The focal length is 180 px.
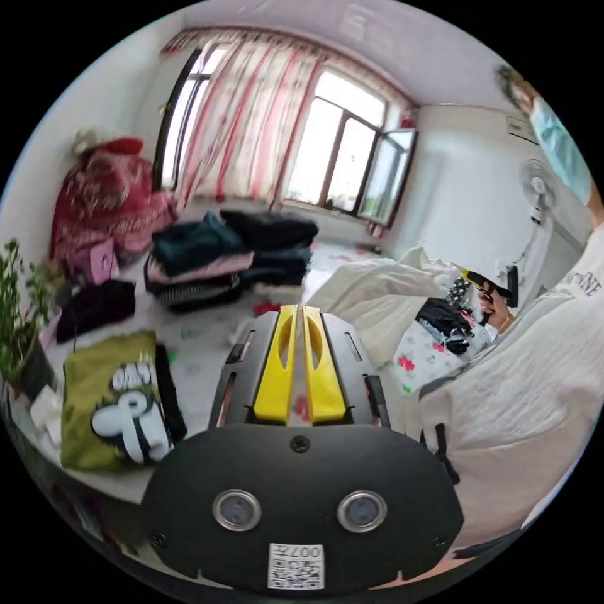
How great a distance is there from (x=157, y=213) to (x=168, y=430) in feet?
6.817

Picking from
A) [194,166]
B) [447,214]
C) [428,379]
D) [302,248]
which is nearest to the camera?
[428,379]

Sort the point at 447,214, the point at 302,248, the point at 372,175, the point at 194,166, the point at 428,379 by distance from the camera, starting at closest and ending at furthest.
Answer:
the point at 428,379, the point at 302,248, the point at 194,166, the point at 447,214, the point at 372,175

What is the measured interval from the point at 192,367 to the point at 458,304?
2753 mm

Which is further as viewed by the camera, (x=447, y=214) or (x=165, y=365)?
(x=447, y=214)

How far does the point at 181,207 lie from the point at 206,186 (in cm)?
40.2

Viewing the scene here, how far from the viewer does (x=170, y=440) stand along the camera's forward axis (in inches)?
10.55

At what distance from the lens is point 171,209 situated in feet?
4.928

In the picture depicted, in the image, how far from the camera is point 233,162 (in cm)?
161.7

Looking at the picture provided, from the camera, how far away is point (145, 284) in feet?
1.668

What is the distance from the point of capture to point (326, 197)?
2.622m

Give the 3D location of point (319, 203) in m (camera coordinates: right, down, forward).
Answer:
(0.250, -1.726, 2.651)

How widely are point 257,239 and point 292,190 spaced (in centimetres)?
220.2

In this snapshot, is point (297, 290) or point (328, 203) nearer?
point (297, 290)

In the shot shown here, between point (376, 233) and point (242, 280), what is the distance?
2824 mm

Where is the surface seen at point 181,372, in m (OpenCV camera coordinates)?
(-0.414, 0.218, 0.487)

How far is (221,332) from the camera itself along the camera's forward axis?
0.693m

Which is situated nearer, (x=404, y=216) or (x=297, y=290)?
(x=297, y=290)

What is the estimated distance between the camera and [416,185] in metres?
2.204

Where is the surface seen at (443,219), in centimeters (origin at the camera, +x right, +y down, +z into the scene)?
(211.4, -133.0, 197.6)

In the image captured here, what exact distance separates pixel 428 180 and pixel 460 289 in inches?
71.27

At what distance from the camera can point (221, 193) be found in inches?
70.43

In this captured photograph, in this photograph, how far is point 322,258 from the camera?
1.878 m
